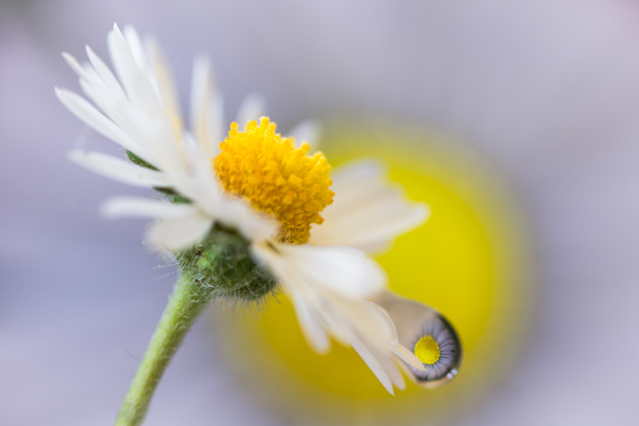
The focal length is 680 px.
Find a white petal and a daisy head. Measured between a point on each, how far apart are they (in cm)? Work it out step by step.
White petal: at (331, 268), depth ≈ 2.9 cm
Daisy head: at (248, 201), depth ≈ 3.2 cm
Offset across the image ≈ 0.5 cm
Depth offset = 3.2 - 2.9 = 0.3 cm
Distance = √(offset across the image² + depth offset²) = √(0.5² + 0.3²) = 0.6 cm
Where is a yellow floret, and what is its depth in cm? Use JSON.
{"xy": [276, 177], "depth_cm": 3.3}
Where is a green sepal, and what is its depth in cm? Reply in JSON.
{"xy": [227, 267], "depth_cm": 3.0}
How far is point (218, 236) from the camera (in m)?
0.030
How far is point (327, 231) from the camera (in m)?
0.038
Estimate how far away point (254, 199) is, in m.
0.033
